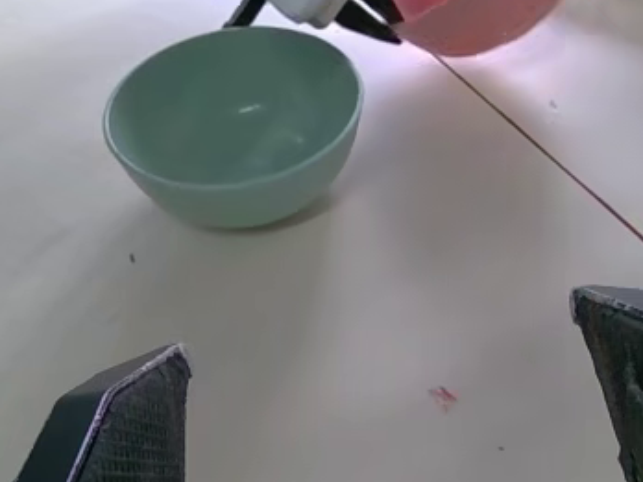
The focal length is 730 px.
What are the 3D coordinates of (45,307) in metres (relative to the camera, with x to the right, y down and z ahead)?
(-0.139, 0.034, 0.364)

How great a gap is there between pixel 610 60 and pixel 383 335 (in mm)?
269

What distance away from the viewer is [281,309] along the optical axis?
0.343 metres

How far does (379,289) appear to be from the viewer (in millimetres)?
349

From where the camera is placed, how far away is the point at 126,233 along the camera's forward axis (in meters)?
0.394

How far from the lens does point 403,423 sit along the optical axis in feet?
0.971

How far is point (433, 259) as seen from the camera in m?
0.363

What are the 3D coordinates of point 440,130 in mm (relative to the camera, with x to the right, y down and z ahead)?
(70, -64, 435)

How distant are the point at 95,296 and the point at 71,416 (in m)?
0.304

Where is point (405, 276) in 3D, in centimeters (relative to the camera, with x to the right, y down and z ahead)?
(4.1, 1.8, 35.5)

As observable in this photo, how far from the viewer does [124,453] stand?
7.5cm

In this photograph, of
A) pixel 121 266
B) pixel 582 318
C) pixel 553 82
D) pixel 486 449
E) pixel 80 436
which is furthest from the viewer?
pixel 553 82

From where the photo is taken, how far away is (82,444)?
69 millimetres

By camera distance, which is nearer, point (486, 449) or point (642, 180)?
point (486, 449)

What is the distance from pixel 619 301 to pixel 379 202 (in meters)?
0.309

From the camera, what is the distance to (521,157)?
1.367 ft

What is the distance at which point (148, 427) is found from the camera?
3.27 inches

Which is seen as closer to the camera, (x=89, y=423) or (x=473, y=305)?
(x=89, y=423)

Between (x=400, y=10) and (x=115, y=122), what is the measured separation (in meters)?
0.180

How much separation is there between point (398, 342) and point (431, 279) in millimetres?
43

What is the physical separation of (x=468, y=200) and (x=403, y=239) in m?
0.047

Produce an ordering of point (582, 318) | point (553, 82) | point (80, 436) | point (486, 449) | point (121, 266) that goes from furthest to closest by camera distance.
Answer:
point (553, 82) → point (121, 266) → point (486, 449) → point (582, 318) → point (80, 436)

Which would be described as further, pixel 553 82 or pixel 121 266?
pixel 553 82
